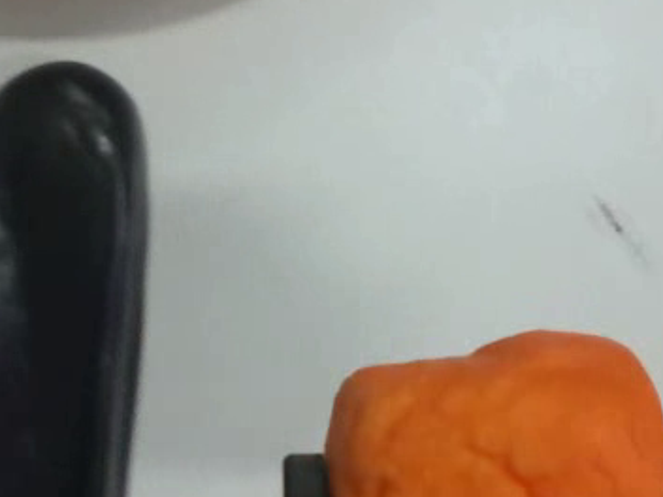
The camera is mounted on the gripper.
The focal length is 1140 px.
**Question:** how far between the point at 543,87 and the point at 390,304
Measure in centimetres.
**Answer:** Looks like 7.4 centimetres.

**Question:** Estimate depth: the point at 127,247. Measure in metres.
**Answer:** Its depth is about 0.252 metres.

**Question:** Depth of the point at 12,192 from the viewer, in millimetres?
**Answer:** 250 millimetres, roughly.

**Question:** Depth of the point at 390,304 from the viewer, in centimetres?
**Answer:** The point at 390,304 sits about 29.8 centimetres away.

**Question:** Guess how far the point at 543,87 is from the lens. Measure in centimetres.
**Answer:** The depth is 31.7 centimetres.

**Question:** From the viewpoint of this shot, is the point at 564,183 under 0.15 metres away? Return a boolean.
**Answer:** false

